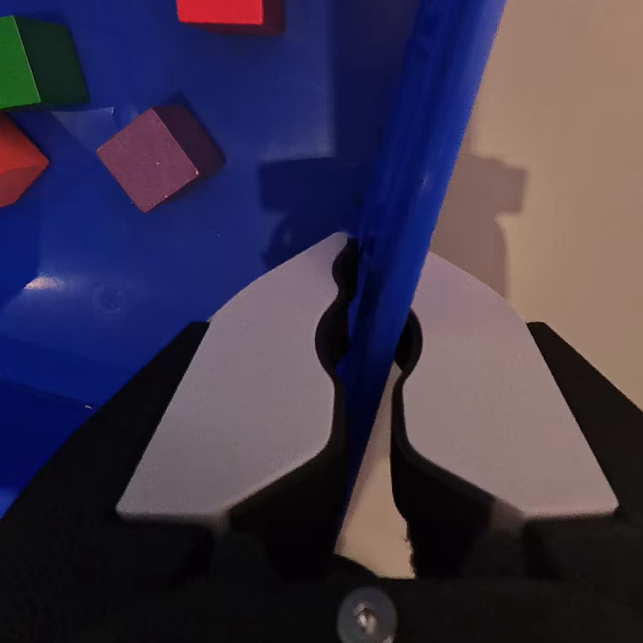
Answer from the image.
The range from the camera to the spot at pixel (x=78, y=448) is 7.9 cm.
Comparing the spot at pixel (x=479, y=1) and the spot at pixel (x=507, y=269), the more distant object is the spot at pixel (x=507, y=269).
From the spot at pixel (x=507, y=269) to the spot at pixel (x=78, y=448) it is 15.5 cm.
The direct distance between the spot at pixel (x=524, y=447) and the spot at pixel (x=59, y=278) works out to 19.7 cm.
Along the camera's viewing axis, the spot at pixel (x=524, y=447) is 7.2 cm out.
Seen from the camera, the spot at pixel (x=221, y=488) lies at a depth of 7.2 cm.
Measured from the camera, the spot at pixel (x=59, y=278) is 21.4 cm away.
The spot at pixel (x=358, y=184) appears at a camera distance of 17.6 cm.
